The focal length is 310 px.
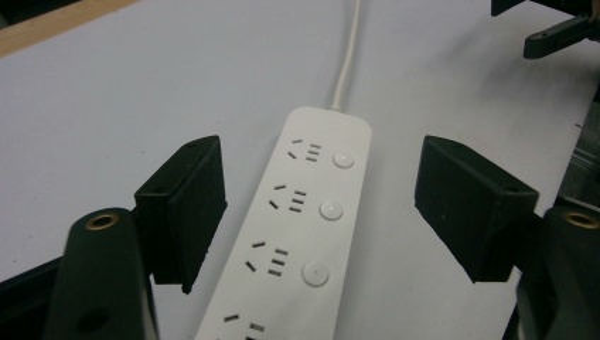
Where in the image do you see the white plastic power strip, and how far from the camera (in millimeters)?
(304, 234), 190 millimeters

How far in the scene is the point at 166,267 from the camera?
3.07 inches

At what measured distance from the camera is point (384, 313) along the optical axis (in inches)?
7.58

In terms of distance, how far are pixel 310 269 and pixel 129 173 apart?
0.562 ft

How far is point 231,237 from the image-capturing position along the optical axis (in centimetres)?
22.0

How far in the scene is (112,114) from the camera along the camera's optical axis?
0.946ft

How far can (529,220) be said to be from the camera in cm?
7.4

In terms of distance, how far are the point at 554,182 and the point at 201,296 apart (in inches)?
11.41

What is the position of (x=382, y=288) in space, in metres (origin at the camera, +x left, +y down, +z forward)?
(-0.054, 0.078, 0.202)

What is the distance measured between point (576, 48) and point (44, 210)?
57.2 centimetres

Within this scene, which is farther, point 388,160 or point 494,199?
point 388,160

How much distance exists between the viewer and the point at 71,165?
0.830 feet

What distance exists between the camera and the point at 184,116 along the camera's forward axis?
288 millimetres

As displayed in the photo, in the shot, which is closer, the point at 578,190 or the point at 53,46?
the point at 578,190

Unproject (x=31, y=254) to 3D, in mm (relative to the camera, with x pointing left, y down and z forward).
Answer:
(184, 58, 209)

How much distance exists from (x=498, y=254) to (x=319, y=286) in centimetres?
11.1

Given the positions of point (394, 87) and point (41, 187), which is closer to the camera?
point (41, 187)

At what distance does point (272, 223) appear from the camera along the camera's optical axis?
0.19 m
